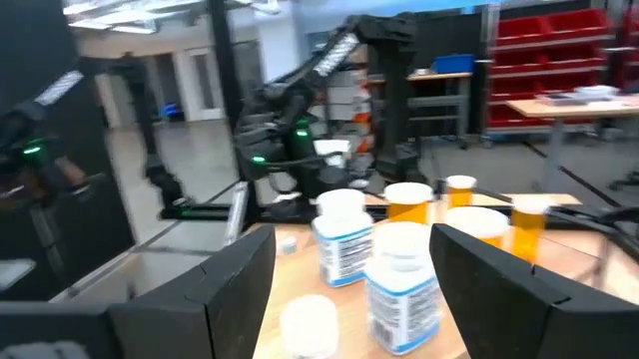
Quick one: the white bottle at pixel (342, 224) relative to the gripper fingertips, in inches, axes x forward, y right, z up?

(6.8, 0.4, -0.8)

